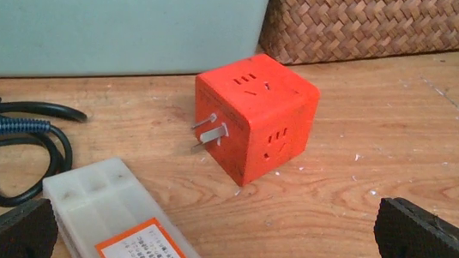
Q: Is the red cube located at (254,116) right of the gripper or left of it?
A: The answer is right.
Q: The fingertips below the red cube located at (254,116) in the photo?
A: Yes.
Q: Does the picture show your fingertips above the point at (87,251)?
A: Yes.
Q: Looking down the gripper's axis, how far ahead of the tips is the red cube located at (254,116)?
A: 0.096m or so.
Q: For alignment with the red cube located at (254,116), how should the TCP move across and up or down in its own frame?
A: It's 0.022m right and 0.020m down in the gripper's frame.
